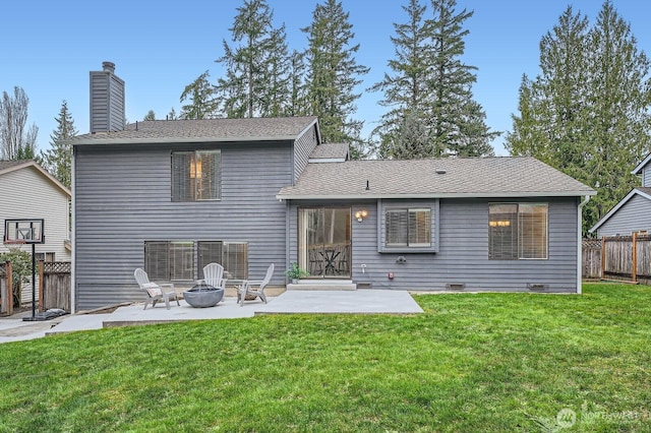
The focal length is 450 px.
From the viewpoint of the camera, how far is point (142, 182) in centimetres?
1130

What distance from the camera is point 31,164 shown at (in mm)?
16188

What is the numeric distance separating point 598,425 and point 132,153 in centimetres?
1106

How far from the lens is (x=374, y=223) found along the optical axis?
1061 cm

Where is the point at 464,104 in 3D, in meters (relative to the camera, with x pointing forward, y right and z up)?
(24.62, 7.65, 6.19)

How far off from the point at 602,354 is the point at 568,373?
36.5 inches

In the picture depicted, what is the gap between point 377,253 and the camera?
34.5 feet

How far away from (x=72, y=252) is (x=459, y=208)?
31.5ft

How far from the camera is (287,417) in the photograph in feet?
11.2

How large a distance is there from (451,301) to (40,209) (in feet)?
51.7

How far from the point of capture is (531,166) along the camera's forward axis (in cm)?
1188

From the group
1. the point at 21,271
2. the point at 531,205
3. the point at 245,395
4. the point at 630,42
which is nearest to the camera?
the point at 245,395

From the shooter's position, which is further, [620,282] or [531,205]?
[620,282]

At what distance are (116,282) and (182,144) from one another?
3843 mm

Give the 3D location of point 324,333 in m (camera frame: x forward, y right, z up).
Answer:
(6.00, -0.01, -1.58)

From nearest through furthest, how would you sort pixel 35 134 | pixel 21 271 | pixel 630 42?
pixel 21 271 < pixel 630 42 < pixel 35 134

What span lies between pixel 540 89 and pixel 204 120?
18.1 m

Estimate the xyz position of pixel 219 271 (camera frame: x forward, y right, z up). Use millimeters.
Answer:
(9570, -2276, -1187)

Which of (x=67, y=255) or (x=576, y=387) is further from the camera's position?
(x=67, y=255)

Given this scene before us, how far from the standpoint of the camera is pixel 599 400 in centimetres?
358

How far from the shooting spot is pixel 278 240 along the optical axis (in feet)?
35.7

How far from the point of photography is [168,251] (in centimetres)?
1119

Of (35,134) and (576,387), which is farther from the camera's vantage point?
(35,134)
